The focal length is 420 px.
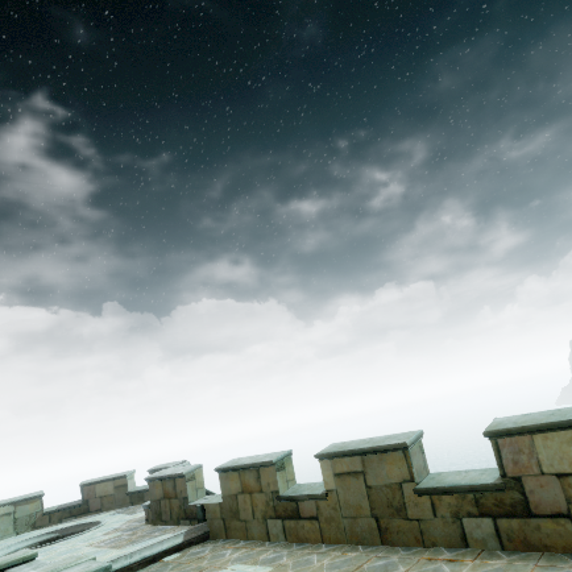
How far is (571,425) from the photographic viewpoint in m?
5.45

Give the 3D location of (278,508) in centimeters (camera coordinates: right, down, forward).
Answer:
(-12, 526, 951)

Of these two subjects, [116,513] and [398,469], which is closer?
[398,469]

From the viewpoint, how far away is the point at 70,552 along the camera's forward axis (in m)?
12.1

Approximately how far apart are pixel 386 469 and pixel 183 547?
6410 mm

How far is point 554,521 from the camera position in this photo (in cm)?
551

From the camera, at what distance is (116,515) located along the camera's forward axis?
17.5m

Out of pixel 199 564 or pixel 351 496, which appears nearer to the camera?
pixel 351 496

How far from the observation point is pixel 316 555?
7.86 m

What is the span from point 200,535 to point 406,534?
20.8 ft

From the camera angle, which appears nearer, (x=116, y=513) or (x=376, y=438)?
(x=376, y=438)

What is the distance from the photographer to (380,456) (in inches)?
304

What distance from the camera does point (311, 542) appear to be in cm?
871

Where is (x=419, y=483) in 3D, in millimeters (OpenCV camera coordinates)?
(2457, 3662, 7204)

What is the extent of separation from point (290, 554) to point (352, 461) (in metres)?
2.33

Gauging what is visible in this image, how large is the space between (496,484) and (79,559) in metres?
9.08

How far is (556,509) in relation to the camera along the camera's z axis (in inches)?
217

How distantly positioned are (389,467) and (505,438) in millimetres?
2305

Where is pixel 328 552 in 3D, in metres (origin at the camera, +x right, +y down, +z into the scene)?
(0.87, 5.29, 7.83)

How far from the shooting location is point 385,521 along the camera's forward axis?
7484 mm

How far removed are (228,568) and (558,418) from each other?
274 inches

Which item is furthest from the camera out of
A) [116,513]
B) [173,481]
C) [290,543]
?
[116,513]

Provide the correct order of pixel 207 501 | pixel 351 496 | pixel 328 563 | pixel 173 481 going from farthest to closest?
pixel 173 481, pixel 207 501, pixel 351 496, pixel 328 563
